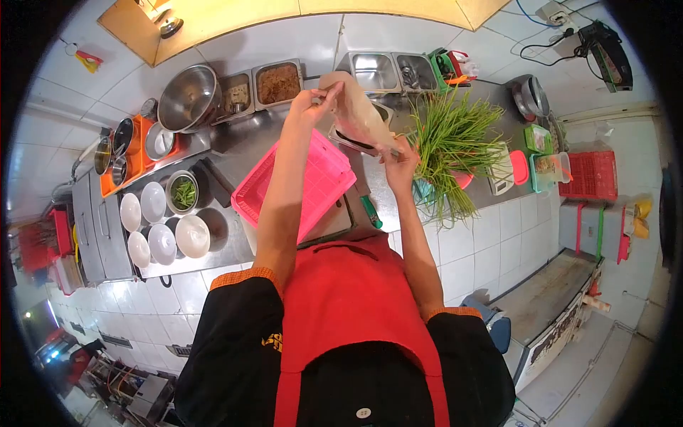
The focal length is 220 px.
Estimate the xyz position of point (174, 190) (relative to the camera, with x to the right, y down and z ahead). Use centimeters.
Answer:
(-60.6, -9.9, 61.3)

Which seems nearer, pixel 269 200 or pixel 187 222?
pixel 269 200

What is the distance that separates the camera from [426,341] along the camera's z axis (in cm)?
24.5

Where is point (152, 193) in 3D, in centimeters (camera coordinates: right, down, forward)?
(-72.0, -9.3, 59.0)

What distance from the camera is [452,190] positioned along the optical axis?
0.605 m

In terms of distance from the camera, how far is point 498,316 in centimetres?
138.4

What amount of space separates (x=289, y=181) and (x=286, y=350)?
288 mm

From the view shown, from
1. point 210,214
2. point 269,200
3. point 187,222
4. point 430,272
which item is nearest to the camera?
point 269,200

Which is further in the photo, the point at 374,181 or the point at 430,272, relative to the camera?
the point at 374,181

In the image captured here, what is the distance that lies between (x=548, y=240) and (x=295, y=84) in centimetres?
320.0

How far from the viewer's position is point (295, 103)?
401mm

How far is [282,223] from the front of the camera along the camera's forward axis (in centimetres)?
38.7

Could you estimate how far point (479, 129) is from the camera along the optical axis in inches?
21.83

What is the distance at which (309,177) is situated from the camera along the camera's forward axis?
69.6cm

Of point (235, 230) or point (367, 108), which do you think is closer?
point (367, 108)

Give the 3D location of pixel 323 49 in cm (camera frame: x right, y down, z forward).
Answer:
(-7.0, -60.0, 61.2)

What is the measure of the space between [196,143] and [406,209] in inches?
28.57

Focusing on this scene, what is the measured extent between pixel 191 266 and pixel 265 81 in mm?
735

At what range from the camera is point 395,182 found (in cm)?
47.2

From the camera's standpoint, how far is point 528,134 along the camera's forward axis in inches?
31.77

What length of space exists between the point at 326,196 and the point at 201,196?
45.6 centimetres

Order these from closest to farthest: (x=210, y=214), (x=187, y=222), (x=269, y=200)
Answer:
(x=269, y=200) → (x=187, y=222) → (x=210, y=214)

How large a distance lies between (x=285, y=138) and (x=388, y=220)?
48.0 cm
